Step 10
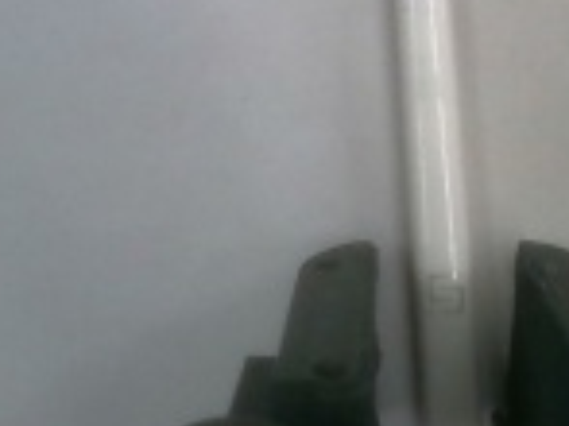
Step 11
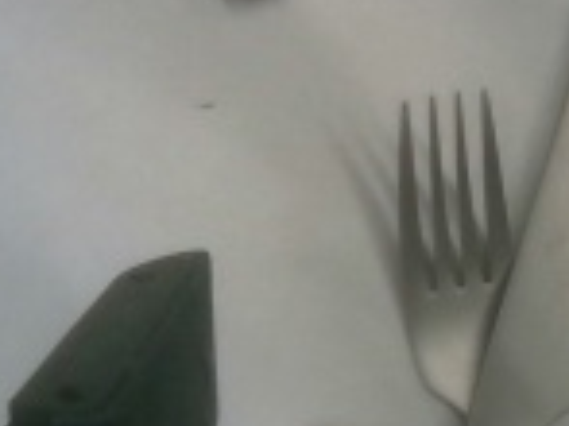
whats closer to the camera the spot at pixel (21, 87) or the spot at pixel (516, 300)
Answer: the spot at pixel (516, 300)
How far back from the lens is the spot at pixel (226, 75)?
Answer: 0.190 metres
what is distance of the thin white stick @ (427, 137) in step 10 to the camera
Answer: 0.107 metres
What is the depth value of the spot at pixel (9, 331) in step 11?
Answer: 0.176 metres
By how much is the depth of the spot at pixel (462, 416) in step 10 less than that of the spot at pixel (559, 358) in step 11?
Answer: 0.053 metres
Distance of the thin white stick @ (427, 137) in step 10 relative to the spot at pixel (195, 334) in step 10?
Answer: 0.040 metres
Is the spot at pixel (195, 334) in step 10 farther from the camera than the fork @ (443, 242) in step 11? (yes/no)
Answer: no
